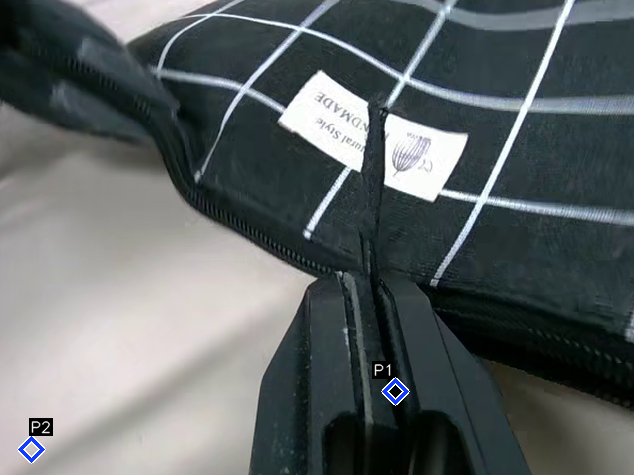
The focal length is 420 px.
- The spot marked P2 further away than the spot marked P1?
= Yes
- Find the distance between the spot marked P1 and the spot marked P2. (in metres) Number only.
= 0.099
